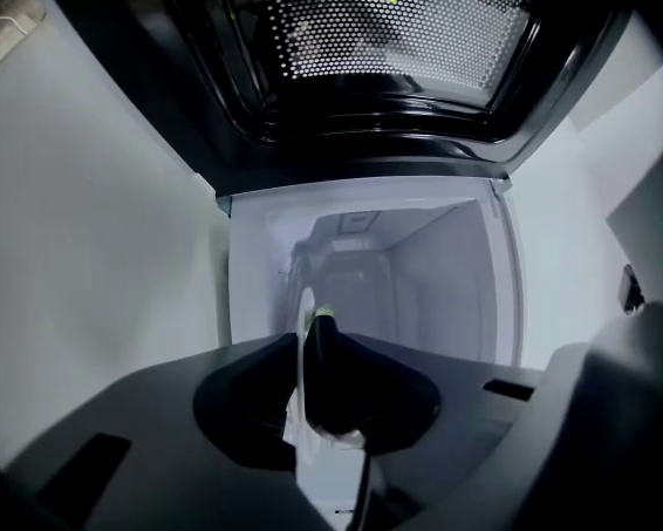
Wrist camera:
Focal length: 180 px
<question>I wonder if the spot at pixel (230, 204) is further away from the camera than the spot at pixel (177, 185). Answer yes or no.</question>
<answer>yes</answer>
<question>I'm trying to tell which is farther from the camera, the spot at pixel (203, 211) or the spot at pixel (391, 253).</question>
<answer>the spot at pixel (391, 253)</answer>
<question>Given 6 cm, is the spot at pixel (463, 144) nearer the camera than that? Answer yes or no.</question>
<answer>no</answer>
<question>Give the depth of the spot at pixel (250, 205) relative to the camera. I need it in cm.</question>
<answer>about 11.8 cm</answer>
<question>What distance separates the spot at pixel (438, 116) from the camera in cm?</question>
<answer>about 7.0 cm</answer>
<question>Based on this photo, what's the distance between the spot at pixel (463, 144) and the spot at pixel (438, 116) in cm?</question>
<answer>about 2.4 cm</answer>
